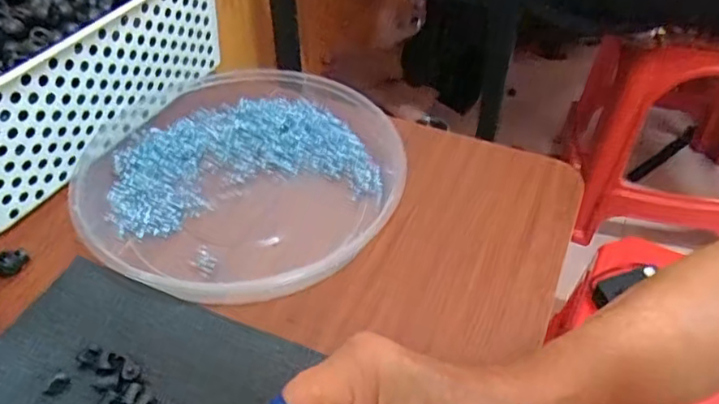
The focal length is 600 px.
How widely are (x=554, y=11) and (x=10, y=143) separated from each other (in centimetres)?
79.4

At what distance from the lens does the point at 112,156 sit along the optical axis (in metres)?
0.475

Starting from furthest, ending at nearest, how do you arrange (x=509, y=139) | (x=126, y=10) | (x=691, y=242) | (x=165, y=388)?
(x=509, y=139) > (x=691, y=242) > (x=126, y=10) > (x=165, y=388)

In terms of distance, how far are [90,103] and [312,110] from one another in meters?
0.172

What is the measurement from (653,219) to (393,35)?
610mm

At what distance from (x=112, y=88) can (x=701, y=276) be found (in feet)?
1.374

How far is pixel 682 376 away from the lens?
0.285 meters

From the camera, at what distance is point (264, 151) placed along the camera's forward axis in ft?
1.597

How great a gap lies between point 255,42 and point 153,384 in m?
0.785

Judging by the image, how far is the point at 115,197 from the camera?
45.1 centimetres

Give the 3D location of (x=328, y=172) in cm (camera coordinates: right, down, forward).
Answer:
(-2.5, -2.3, 47.6)

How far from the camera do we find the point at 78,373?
34.2 cm

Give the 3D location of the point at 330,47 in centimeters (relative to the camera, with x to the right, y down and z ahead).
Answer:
(-6.1, -33.0, 128.7)

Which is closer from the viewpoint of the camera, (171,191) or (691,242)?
(171,191)

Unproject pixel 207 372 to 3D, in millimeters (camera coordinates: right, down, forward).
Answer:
(-86, 97, 342)

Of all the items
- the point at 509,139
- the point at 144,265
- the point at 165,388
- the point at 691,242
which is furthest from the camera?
the point at 509,139

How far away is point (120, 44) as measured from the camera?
0.458 m

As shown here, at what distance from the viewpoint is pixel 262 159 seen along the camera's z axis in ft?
1.584

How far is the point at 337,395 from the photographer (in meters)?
0.226

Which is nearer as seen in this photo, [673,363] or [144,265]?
[673,363]

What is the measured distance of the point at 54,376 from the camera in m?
0.341

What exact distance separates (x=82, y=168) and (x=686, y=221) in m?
0.976

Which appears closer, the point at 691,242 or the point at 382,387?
the point at 382,387
